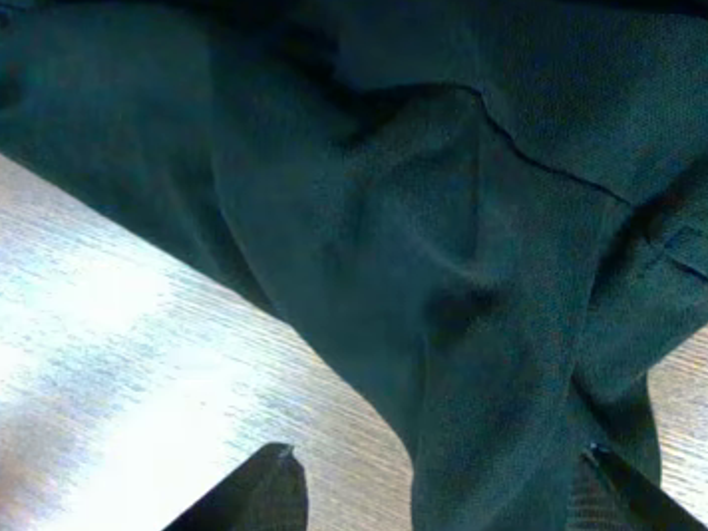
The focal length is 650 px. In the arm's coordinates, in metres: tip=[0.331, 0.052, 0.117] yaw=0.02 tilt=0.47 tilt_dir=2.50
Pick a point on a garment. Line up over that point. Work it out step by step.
Garment: pixel (480, 285)
Going straight down, the gripper lands at: (555, 326)
Offset right in the image ~ -0.024 m
Offset up in the image ~ 0.008 m
Image right, in the arm's axes = (cos(yaw), sin(yaw)) = (cos(0.02), sin(0.02)) = (1.000, 0.020)
Image up, in the arm's axes = (-sin(yaw), cos(yaw)) = (-0.020, 1.000)
Move = offset right * image right + offset up * image up = -0.024 * (1.000, 0.020) + 0.008 * (-0.020, 1.000) = (-0.024, 0.008) m
New position = tip + move = (0.331, 0.052) + (-0.024, 0.008) = (0.307, 0.060) m
Length of the move = sqrt((-0.024)**2 + 0.008**2) = 0.025 m
Lined up already (within 0.02 m)? 0.025 >= 0.02, so no
